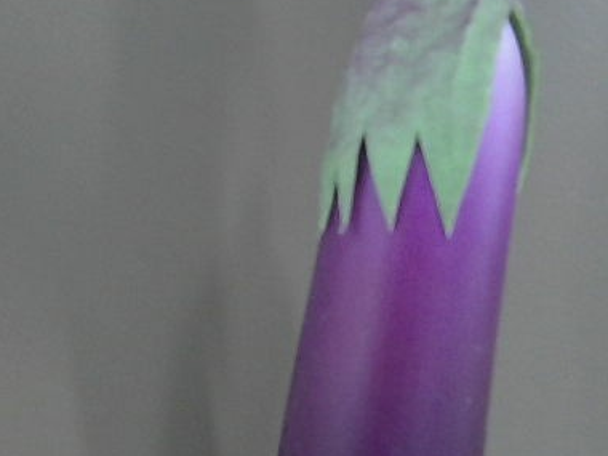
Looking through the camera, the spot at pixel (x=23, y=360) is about twenty-seven centimetres away.
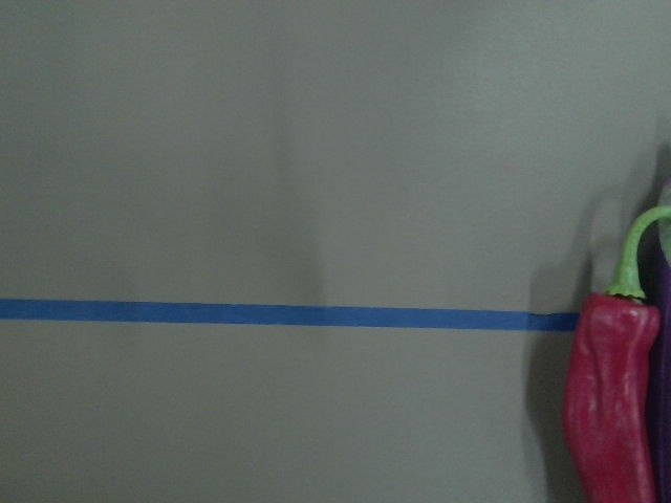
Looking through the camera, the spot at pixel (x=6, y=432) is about twenty-three centimetres away.
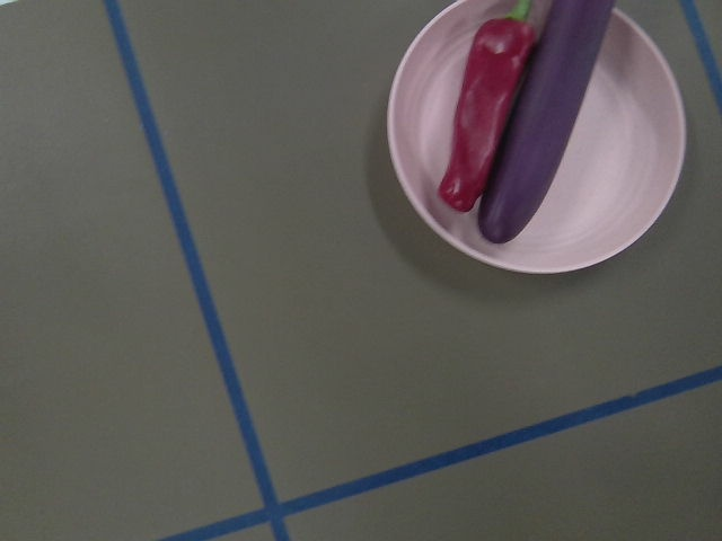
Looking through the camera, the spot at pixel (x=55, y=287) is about thirty-seven centimetres away.
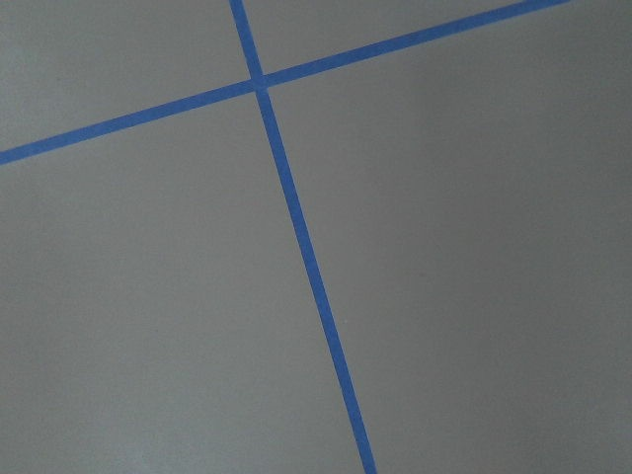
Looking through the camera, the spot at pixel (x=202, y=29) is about thirty-seven centimetres away.
